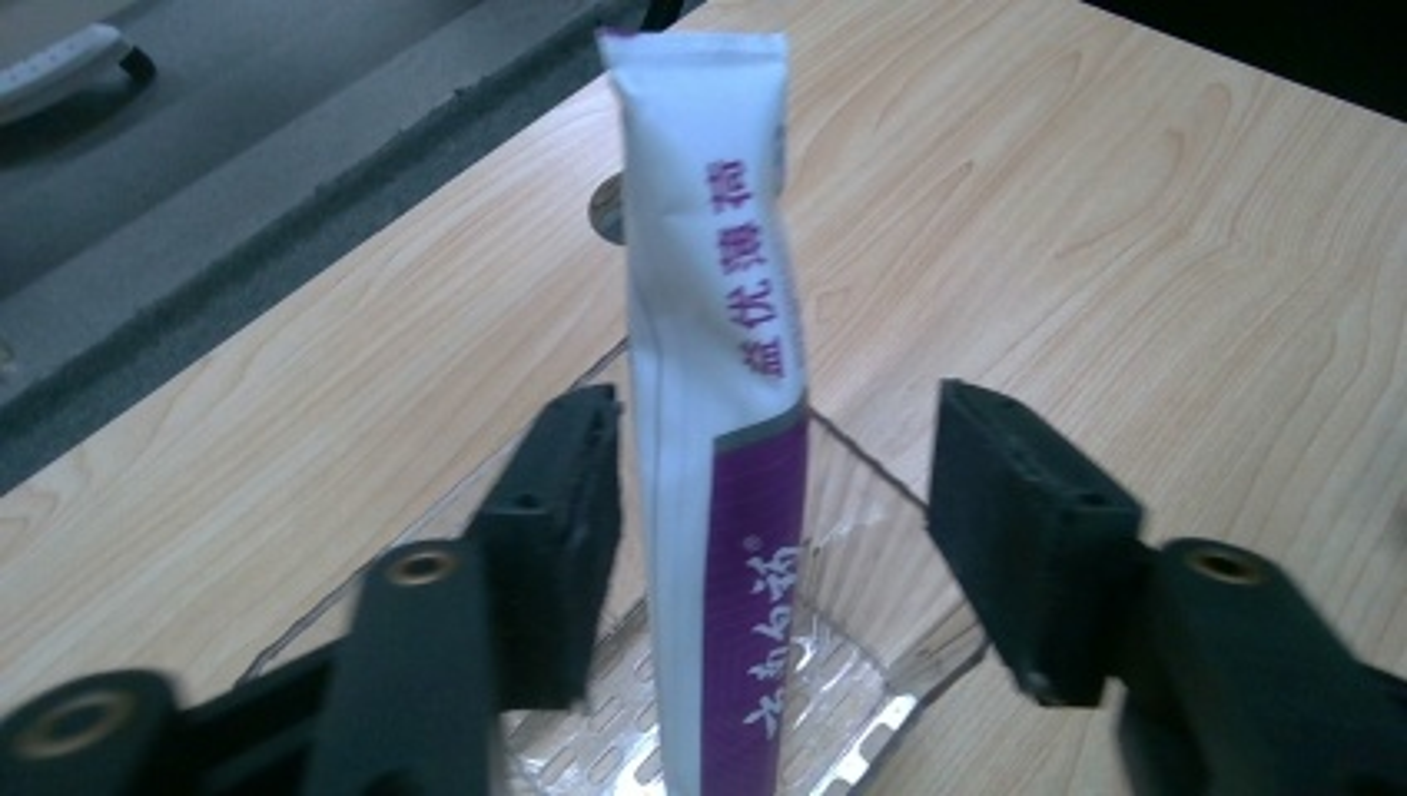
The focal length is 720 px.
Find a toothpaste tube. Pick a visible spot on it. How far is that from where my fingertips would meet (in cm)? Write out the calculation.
Where the fingertips would meet: at (765, 446), depth ≈ 11.4 cm
Toothpaste tube: at (701, 81), depth ≈ 11.3 cm
Ahead = object depth − fingertip depth = 11.3 − 11.4 = -0.1 cm
Right of the fingertips ≈ -1.0 cm
Down from the fingertips ≈ -5.8 cm
Total distance = √(ahead² + right² + down²) = √((-0.1)² + (-1.0)² + (-5.8)²) = 5.9 cm
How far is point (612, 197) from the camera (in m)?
0.329
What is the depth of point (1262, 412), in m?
0.252
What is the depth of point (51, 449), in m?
0.998
